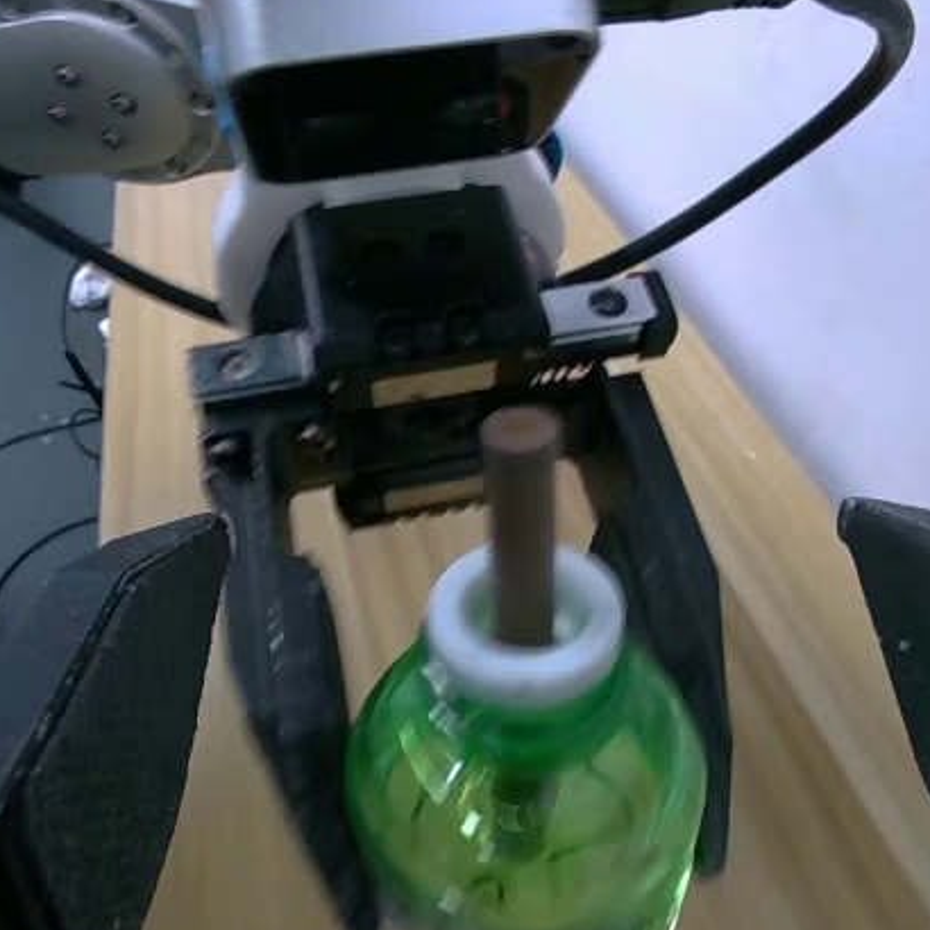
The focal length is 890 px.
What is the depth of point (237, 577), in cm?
12.5
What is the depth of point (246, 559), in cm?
12.6
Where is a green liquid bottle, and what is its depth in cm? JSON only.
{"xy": [527, 785], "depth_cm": 9.4}
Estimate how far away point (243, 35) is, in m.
0.09
